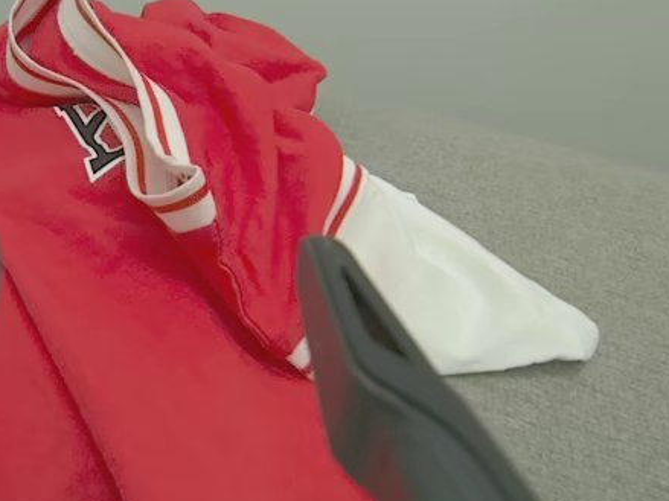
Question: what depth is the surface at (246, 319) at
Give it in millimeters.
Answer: It's 252 mm away.

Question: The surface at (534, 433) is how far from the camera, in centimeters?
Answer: Approximately 28.4 cm.

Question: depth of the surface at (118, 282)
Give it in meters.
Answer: Maybe 0.240 m.

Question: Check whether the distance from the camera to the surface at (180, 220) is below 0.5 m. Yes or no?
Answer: yes

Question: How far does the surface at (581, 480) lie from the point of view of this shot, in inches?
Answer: Around 10.7 in.

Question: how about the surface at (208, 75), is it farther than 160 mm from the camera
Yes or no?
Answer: yes

